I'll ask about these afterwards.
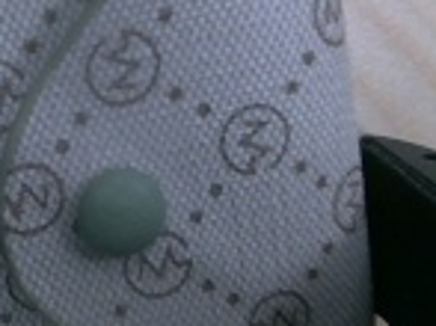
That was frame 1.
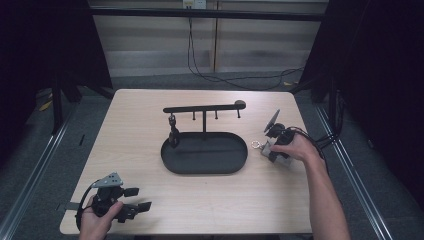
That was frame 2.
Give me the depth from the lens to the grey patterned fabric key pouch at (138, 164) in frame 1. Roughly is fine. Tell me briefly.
6 cm from the camera.
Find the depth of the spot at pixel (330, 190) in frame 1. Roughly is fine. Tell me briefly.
That's 7 cm.
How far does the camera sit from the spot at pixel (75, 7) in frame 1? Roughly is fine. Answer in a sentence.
The spot at pixel (75, 7) in frame 1 sits about 7 cm away.
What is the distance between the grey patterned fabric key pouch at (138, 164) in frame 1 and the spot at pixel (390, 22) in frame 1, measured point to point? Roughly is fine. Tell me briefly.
Somewhere around 5 cm.
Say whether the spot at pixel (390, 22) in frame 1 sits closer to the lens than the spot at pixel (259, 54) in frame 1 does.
no
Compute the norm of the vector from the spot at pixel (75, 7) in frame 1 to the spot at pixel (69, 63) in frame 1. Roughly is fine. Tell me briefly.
They're about 1 cm apart.
